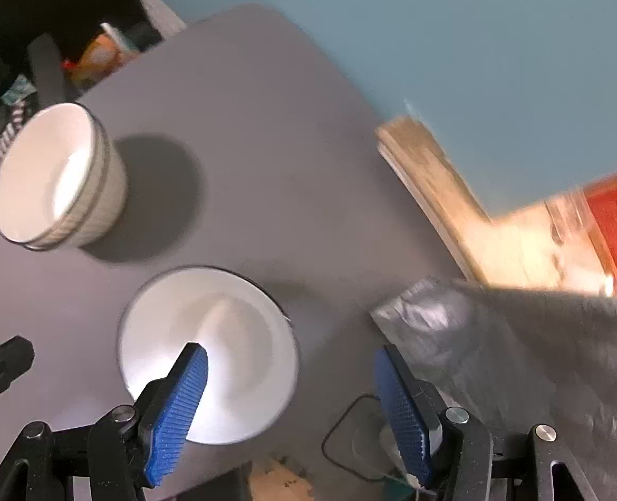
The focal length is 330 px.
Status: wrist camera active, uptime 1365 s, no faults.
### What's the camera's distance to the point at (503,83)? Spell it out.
thirteen centimetres

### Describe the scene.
White bowls with dark rims sit on a grey surface, some of them stacked at the left. A piece of wood and a crumpled grey sheet are on the right, beside a large flat blue surface. Two gripper fingers reach in from the bottom.

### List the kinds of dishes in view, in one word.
Bowls

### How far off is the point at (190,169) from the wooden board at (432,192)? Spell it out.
eighteen centimetres

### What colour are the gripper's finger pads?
The gripper's finger pads are blue.

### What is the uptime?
1365 s

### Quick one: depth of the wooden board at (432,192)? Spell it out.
twenty-one centimetres

